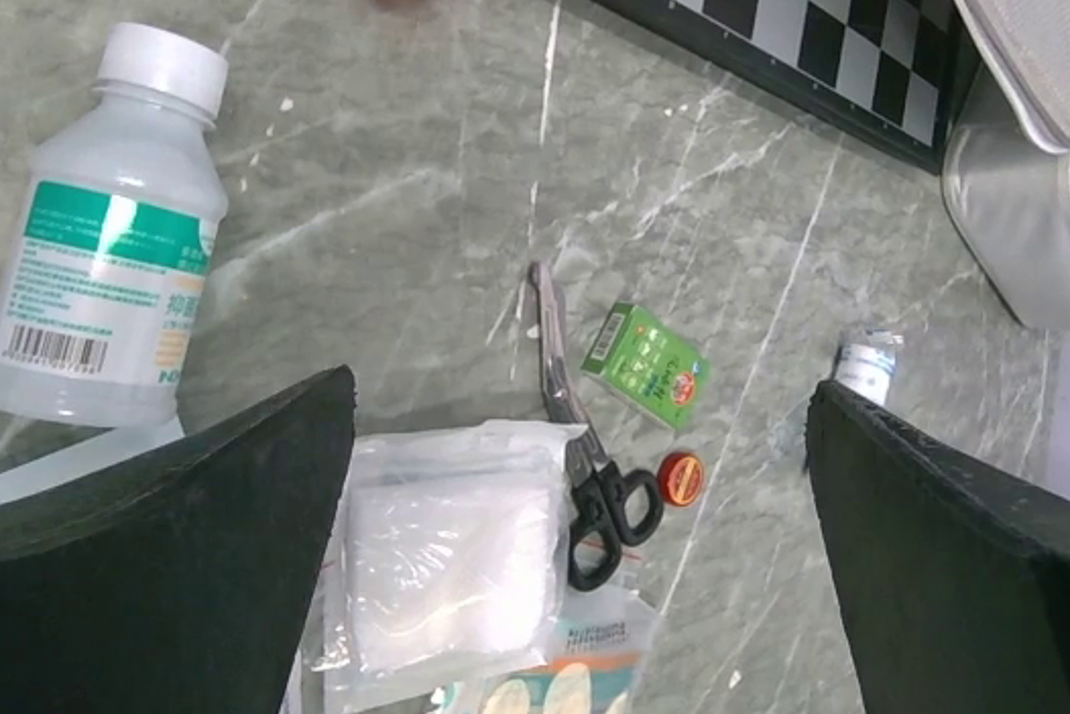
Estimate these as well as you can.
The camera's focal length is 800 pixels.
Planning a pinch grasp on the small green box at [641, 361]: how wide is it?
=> 35 mm
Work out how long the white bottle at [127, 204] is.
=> 98 mm
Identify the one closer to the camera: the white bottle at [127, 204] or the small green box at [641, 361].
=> the white bottle
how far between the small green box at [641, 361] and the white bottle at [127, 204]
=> 209 mm
